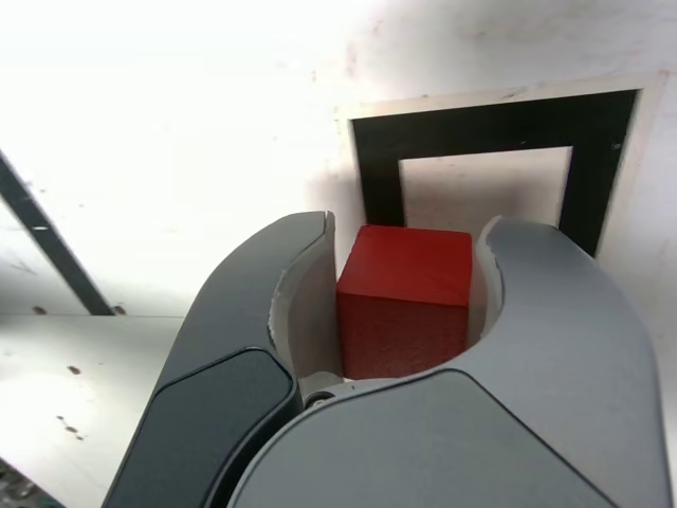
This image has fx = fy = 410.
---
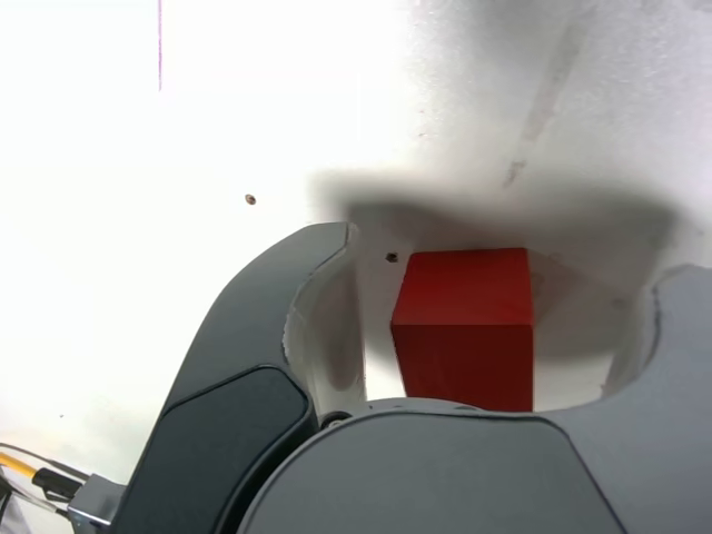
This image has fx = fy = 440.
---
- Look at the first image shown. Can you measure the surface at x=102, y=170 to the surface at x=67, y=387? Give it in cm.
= 23.8
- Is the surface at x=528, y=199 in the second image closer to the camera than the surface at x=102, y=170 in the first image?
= yep
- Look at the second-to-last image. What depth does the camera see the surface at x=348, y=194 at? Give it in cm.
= 17.7
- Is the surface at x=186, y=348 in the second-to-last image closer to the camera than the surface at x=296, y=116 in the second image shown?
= yep
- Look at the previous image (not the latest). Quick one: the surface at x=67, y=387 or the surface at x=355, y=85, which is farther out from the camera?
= surface at x=67, y=387
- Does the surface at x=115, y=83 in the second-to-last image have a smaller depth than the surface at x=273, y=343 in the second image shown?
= nope
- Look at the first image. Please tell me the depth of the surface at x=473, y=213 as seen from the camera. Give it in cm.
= 17.2
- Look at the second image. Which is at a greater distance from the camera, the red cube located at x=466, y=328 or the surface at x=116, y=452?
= surface at x=116, y=452
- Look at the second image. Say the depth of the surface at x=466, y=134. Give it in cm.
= 13.1
